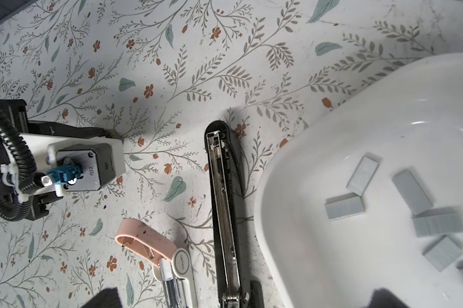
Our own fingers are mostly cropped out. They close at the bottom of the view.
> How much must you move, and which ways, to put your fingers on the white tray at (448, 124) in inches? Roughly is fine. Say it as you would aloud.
Right by six inches, up by one inch, forward by four inches.
